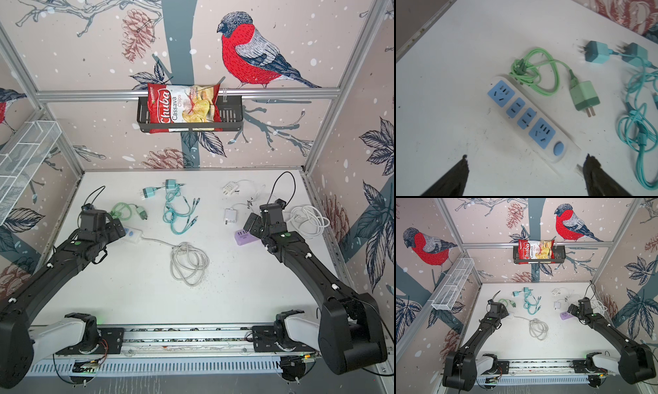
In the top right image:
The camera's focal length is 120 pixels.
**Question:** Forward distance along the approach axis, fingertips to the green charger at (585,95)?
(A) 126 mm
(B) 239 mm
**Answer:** A

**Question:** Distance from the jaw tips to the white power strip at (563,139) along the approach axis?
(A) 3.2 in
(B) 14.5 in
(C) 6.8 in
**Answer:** A

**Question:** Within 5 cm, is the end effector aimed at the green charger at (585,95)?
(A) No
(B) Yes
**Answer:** A

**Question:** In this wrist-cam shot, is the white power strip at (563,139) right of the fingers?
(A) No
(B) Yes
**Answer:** B

